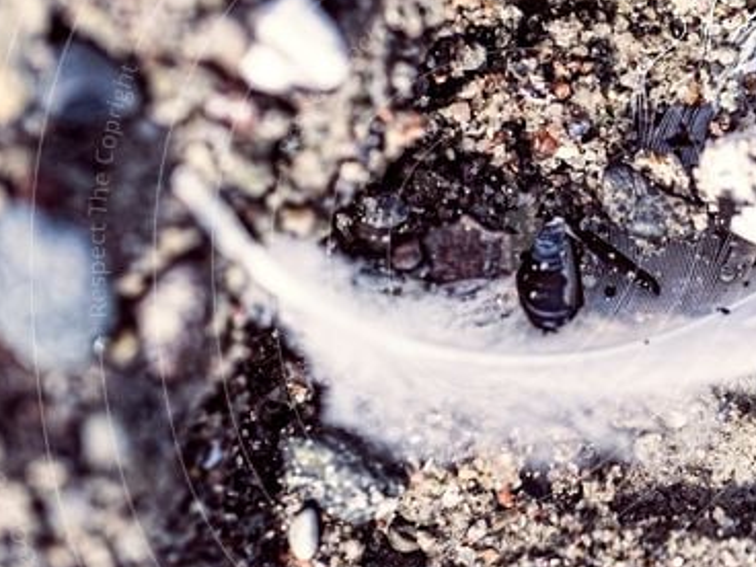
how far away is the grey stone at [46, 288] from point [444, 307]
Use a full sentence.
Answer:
Measured point to point, point [444, 307] and the grey stone at [46, 288] are 28 millimeters apart.
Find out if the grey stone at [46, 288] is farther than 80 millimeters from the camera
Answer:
Yes
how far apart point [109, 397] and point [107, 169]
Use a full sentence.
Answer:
The straight-line distance between point [109, 397] and point [107, 169] is 16 millimeters.
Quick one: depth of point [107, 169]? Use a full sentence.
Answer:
Looking through the camera, point [107, 169] is about 105 millimeters away.
